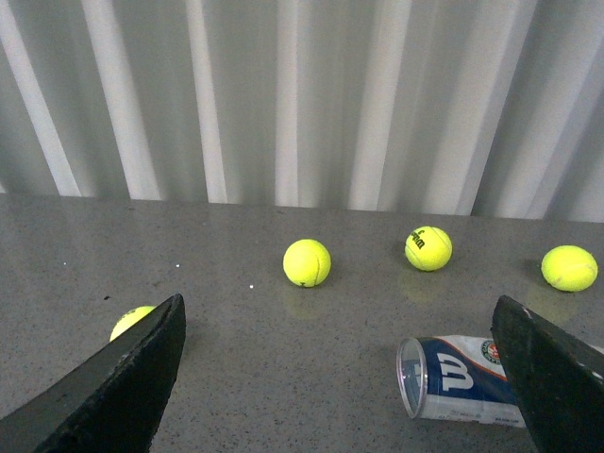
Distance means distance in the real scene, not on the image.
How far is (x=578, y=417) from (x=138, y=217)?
714 millimetres

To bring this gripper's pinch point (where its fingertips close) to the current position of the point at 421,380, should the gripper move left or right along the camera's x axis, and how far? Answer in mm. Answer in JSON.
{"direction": "right", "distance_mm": 102}

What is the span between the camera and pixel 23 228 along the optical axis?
64.1 centimetres

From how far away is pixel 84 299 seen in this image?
0.498 meters

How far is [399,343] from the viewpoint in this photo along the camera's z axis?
1.508 feet

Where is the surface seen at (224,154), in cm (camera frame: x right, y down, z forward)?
(-14.1, -14.2, 68.7)

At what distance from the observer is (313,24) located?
22.70 inches

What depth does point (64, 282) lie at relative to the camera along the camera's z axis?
0.526 meters

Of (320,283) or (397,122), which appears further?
(397,122)

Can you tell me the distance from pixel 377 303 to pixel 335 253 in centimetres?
12.8

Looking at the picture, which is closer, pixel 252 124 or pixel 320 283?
pixel 320 283

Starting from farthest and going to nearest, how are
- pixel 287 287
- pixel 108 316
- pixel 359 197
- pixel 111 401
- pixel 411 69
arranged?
pixel 359 197 > pixel 411 69 > pixel 287 287 > pixel 108 316 > pixel 111 401

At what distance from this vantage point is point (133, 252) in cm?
59.6

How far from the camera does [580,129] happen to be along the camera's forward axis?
2.109 ft

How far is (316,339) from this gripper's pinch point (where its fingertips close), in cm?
37.2

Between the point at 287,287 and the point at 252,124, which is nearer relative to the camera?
the point at 287,287

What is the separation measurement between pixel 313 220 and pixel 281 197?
86 mm

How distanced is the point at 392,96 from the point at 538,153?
0.281m

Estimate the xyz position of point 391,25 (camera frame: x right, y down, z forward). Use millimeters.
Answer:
(138, -319, 577)

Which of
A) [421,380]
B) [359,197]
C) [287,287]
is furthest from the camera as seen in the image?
[359,197]

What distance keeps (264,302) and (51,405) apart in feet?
1.485

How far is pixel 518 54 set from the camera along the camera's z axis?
587 mm

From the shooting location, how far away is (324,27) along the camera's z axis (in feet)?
1.920

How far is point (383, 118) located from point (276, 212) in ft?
0.856

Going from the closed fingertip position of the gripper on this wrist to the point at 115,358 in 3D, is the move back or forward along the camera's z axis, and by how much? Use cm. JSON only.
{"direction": "back", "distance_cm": 2.8}

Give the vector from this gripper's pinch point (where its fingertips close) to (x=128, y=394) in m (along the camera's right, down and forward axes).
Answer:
(-0.043, 0.010, -0.028)

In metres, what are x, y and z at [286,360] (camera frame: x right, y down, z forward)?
(-0.017, 0.146, 0.429)
